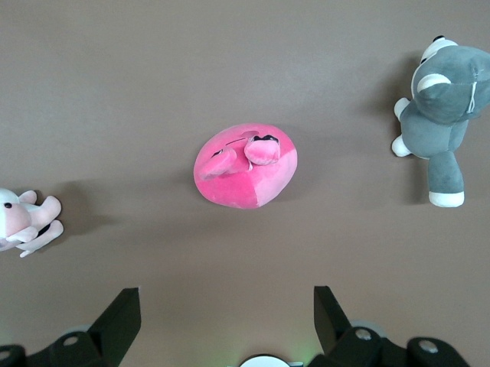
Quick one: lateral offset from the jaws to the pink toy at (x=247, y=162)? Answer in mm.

Best guess: 15 mm to the right.

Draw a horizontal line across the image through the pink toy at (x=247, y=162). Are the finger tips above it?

No.

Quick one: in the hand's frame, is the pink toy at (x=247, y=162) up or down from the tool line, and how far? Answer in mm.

Move the gripper 60 mm up.

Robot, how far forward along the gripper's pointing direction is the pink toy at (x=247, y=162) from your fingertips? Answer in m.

0.293 m more.

